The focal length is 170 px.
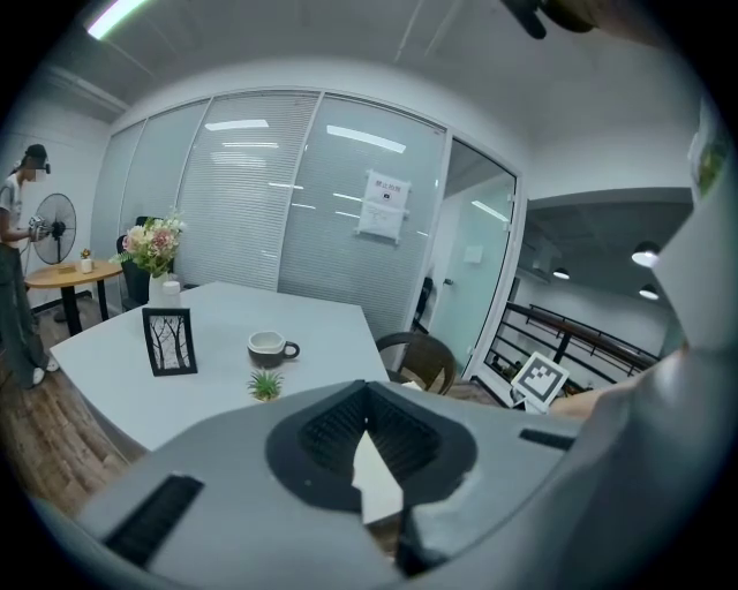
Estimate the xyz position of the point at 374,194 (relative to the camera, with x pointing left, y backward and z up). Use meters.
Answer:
(-0.052, -1.161, 0.740)

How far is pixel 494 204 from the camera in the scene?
1.614 meters

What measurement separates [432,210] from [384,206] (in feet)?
1.315

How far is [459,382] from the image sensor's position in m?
1.743

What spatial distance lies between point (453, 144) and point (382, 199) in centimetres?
101.8

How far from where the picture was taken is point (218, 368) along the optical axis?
330mm

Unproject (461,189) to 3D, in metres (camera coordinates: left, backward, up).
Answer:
(-1.411, -2.167, 1.581)

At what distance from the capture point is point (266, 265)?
116.7 cm

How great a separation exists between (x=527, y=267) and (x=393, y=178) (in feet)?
11.170

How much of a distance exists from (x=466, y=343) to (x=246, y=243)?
2.410 metres

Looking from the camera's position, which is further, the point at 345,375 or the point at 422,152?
the point at 422,152

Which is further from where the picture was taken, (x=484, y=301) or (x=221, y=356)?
(x=484, y=301)

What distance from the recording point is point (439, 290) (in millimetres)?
2550

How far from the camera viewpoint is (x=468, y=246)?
2.023 metres

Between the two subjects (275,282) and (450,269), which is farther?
(450,269)

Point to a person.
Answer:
(16, 278)

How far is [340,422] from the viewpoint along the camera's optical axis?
0.072 meters

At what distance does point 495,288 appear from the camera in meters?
1.578
